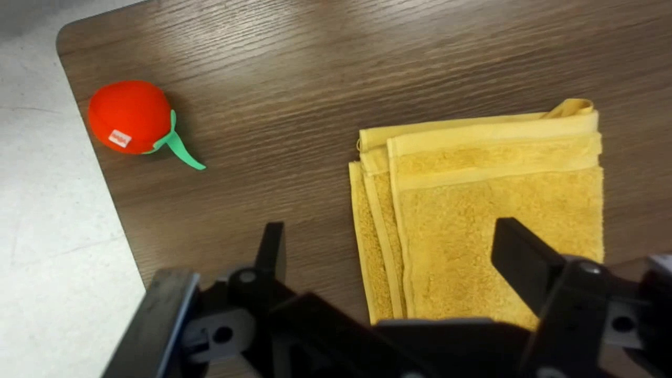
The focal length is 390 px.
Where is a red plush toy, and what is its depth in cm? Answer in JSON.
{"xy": [131, 115], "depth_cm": 24.9}
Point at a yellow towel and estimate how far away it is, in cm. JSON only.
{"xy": [483, 210], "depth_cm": 28.8}
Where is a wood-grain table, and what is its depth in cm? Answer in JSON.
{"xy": [272, 94], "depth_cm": 28.4}
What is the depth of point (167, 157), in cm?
29.6
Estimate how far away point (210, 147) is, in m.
0.293
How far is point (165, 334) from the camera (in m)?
0.087
